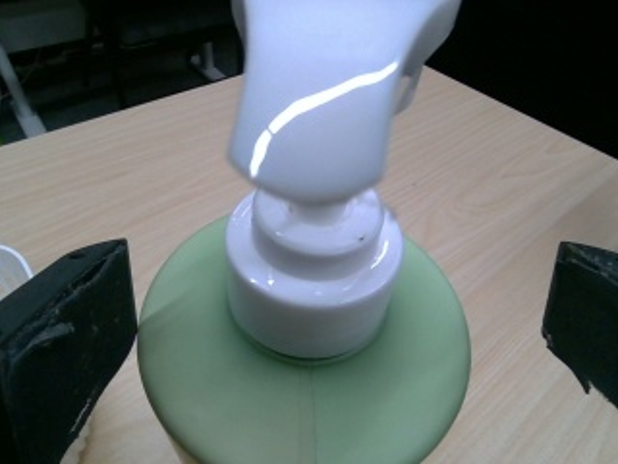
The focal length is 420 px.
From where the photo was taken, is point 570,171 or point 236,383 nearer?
point 236,383

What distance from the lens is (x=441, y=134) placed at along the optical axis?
0.50 metres

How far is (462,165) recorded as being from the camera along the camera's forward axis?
0.46m

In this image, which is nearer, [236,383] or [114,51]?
[236,383]

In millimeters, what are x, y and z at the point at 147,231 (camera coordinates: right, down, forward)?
(-139, -1, 359)

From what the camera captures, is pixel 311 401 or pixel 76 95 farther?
pixel 76 95

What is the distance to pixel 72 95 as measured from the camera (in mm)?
1696

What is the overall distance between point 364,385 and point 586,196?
439 mm

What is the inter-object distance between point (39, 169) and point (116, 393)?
265 mm

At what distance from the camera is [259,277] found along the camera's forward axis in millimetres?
87

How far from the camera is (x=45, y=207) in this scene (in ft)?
1.22

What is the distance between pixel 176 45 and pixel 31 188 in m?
0.99

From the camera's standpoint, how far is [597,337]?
0.252 ft

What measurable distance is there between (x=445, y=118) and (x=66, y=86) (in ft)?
5.83

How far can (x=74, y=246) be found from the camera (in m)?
0.34

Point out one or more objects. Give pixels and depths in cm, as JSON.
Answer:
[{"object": "bottle", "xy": [308, 377], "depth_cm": 10.1}]

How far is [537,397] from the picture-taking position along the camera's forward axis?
28.0 cm

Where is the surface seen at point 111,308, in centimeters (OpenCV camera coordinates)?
(-3.8, 1.5, 8.0)
